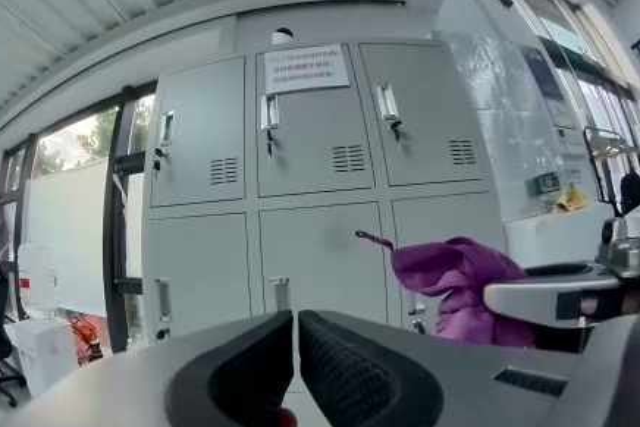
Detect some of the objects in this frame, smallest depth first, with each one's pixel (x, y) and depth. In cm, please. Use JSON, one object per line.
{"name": "gray metal locker", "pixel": [474, 216], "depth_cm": 42.7}
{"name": "gray metal locker", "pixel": [313, 257], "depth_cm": 45.3}
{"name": "gray metal locker", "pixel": [198, 266], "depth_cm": 47.5}
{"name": "gray metal locker", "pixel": [429, 125], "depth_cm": 47.5}
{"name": "gray metal locker", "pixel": [310, 141], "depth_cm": 49.6}
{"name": "white paper sign", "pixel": [288, 71], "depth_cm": 53.2}
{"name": "gray metal locker", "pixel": [200, 123], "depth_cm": 53.5}

